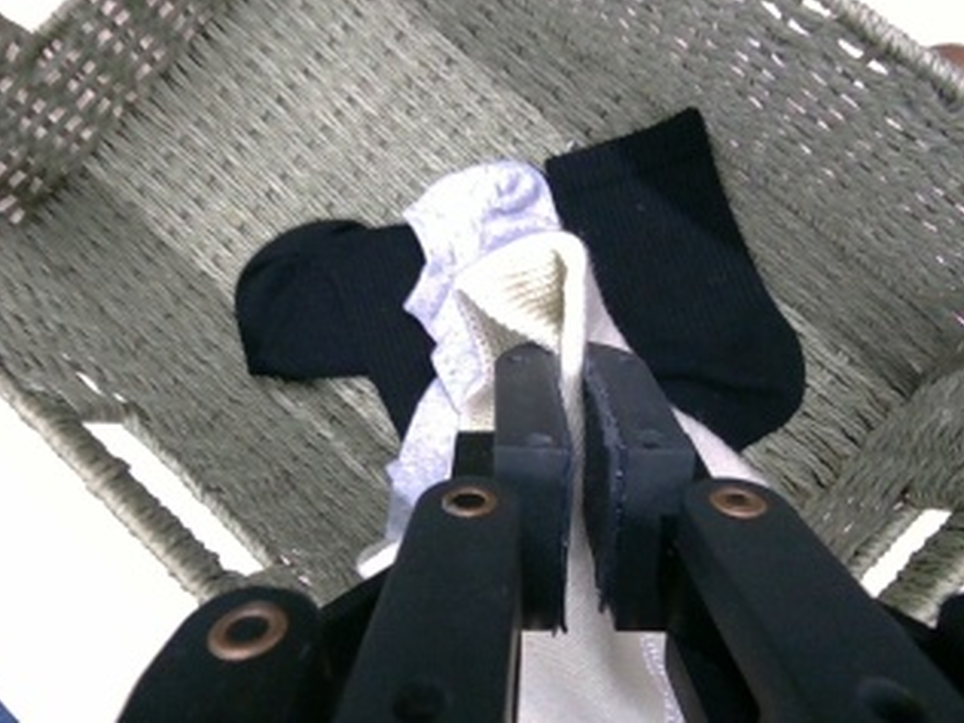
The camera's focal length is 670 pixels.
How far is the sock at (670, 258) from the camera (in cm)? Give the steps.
Physical size ≈ 14.6 cm
Edges: (620, 142), (750, 442)
Size in the image = √((750 − 620)² + (442 − 142)²) = 327 px
Depth = focal length × physical size / size in the image = 670 × 14.6 / 327 = 29.9 cm
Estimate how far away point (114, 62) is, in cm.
31.0
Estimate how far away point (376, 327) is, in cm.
29.9
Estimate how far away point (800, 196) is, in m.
0.288
